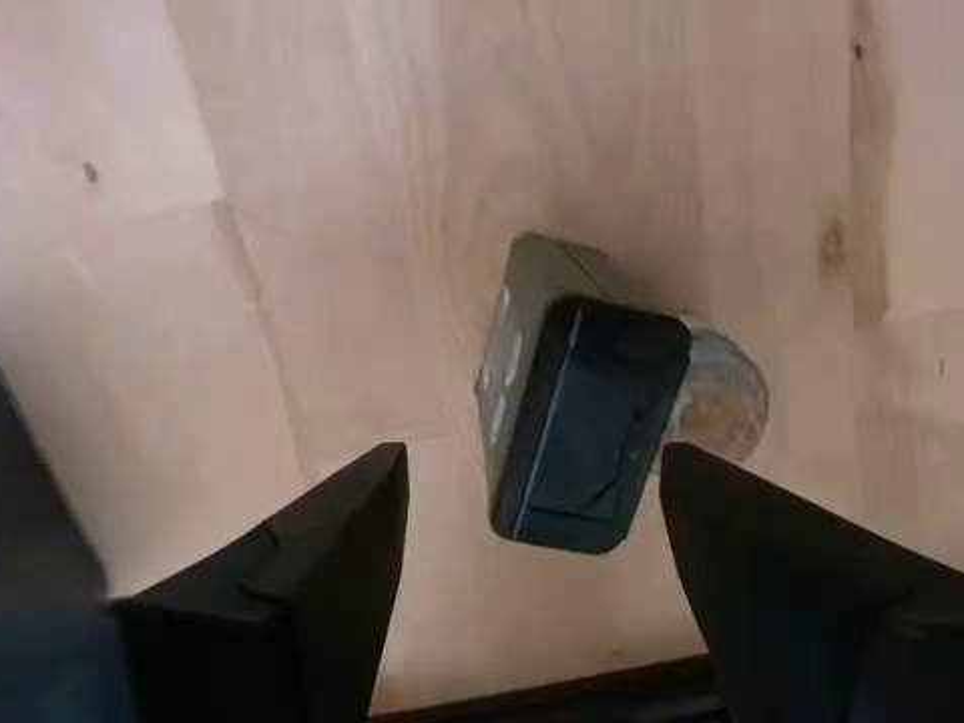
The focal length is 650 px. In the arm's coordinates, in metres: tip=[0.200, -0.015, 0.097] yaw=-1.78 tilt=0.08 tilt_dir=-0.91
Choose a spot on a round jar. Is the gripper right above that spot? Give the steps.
Round jar: at (724, 394)
Where the gripper would land: (517, 430)
Error right in the picture: about 0.054 m
Error up in the picture: about -0.002 m
Picture right, in the arm's axes = (cos(yaw), sin(yaw)) = (cos(-1.78), sin(-1.78)) = (-0.208, -0.978)
Picture up, in the arm's axes = (-sin(yaw), cos(yaw)) = (0.978, -0.208)
Move = error right * picture right + error up * picture up = 0.054 * (-0.208, -0.978) + (-0.002) * (0.978, -0.208) = (-0.013, -0.052) m
Goal = tip + move = (0.200, -0.015) + (-0.013, -0.052) = (0.187, -0.067) m
Distance to move = sqrt((-0.013)^2 + (-0.052)^2) = 0.054 m
Lined up (within 0.02 m)? 0.054 >= 0.02, so no
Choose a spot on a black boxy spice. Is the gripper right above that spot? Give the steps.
Black boxy spice: at (579, 418)
Where the gripper would land: (517, 430)
Error right in the picture: about 0.013 m
Error up in the picture: about 0.003 m
Picture right, in the arm's axes = (cos(yaw), sin(yaw)) = (cos(-1.78), sin(-1.78)) = (-0.208, -0.978)
Picture up, in the arm's axes = (-sin(yaw), cos(yaw)) = (0.978, -0.208)
Move = error right * picture right + error up * picture up = 0.013 * (-0.208, -0.978) + 0.003 * (0.978, -0.208) = (0.000, -0.013) m
Goal = tip + move = (0.200, -0.015) + (0.000, -0.013) = (0.200, -0.028) m
Distance to move = sqrt(0.000^2 + (-0.013)^2) = 0.013 m
Lined up (within 0.02 m)? 0.013 < 0.02, so yes
